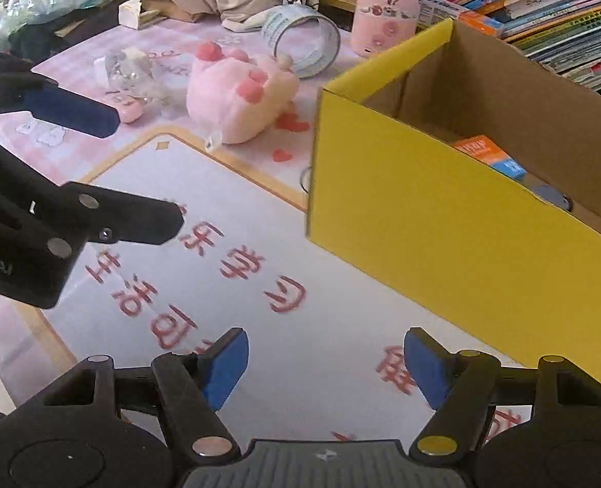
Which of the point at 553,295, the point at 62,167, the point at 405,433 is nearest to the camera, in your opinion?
the point at 553,295

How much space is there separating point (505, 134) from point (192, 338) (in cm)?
32.7

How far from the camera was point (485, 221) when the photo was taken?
0.540ft

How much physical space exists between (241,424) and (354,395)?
6.5 cm

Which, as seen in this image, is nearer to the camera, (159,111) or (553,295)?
(553,295)

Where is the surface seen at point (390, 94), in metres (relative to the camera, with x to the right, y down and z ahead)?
(0.061, -0.103, 0.245)

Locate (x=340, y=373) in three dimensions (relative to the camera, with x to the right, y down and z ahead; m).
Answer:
(0.022, 0.074, 0.211)

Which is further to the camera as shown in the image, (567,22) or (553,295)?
(567,22)

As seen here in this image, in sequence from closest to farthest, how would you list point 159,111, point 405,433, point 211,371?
1. point 211,371
2. point 405,433
3. point 159,111

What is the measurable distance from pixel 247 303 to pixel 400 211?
0.109 m

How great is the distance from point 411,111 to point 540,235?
20.1 centimetres

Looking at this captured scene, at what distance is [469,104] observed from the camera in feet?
1.077

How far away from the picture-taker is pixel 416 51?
0.804 ft

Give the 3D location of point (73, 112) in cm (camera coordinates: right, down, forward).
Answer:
(-12.0, -6.8, 16.8)

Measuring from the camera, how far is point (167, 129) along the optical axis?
344mm

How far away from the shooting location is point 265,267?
25.3cm

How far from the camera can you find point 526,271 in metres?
0.166

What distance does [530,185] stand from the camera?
0.320 m

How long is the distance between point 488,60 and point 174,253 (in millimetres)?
310

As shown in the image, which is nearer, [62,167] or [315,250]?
[315,250]

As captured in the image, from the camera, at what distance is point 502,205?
153mm

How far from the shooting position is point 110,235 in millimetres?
117

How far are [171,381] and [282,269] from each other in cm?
17.2
